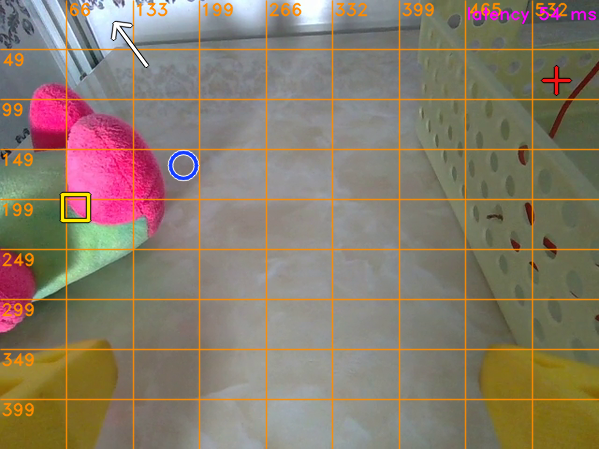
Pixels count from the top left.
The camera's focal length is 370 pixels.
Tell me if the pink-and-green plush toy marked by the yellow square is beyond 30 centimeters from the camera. No
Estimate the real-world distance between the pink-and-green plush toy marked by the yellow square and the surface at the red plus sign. ~27.6 centimeters
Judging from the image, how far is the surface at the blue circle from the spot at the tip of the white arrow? ~28.5 centimeters
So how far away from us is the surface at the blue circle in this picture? ~25.9 centimeters
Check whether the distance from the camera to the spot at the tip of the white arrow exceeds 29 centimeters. Yes
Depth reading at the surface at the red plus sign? ~22.4 centimeters
